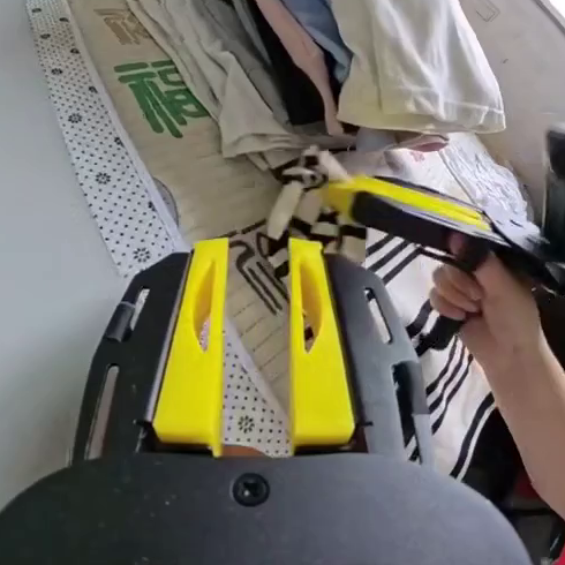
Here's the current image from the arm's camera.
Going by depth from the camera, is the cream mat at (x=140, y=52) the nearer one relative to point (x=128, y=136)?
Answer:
No
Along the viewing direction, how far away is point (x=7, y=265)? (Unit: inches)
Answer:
Close to 5.7 inches.
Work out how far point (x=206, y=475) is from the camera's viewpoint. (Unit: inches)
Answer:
Looks like 2.1 inches.
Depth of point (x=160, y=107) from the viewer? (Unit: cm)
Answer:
It's roughly 27.6 centimeters from the lens.
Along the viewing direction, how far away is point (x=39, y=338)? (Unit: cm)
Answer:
About 15.0 centimeters from the camera.
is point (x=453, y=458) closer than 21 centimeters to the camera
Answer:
No
